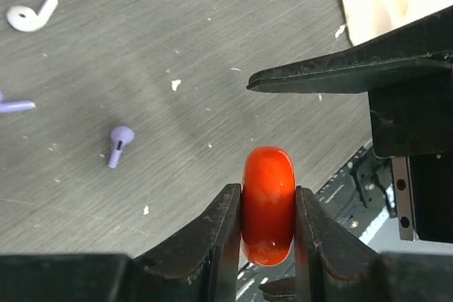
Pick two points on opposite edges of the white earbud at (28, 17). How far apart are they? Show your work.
True size ~ 2.8 cm
Edges: (9, 23), (54, 10)
Size in pixels = sqrt((54 - 9)**2 + (23 - 10)**2) = 47 px
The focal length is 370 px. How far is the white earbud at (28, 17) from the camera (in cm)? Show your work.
Distance = focal length * true size / size in pixels = 370 * 2.8 / 47 = 22.0 cm
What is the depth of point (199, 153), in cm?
33.1
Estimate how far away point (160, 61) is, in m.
0.300
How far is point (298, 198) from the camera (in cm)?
12.7
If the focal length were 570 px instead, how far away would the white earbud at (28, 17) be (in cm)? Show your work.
Distance = focal length * true size / size in pixels = 570 * 2.8 / 47 = 34.0 cm
